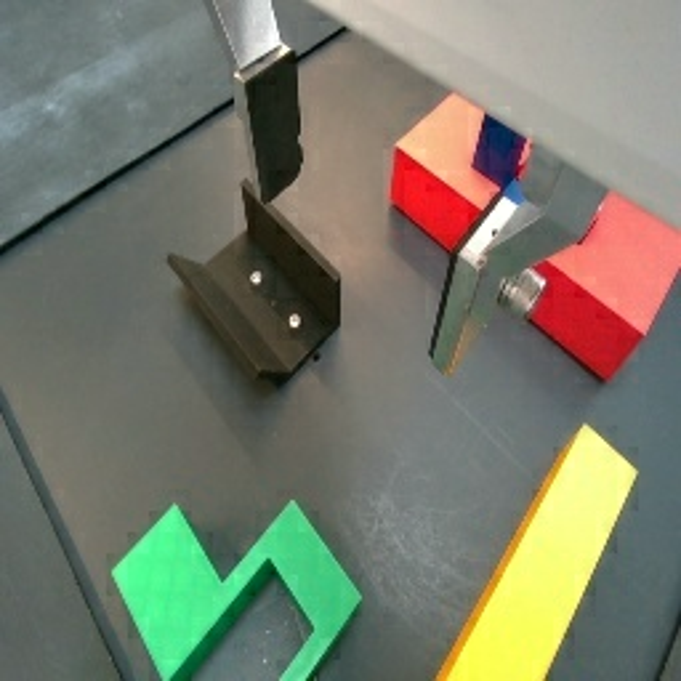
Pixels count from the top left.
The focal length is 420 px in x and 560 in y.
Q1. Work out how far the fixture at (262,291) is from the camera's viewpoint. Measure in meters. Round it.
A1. It's roughly 0.37 meters from the lens.

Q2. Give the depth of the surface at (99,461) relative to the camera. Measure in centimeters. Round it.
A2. It's about 30 centimeters away.

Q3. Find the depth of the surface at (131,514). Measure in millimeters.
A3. 288 millimeters from the camera.

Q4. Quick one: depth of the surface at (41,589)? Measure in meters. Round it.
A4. 0.25 meters, roughly.

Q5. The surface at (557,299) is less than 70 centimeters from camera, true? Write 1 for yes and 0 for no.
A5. 1

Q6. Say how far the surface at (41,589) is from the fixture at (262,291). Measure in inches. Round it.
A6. Close to 9 inches.

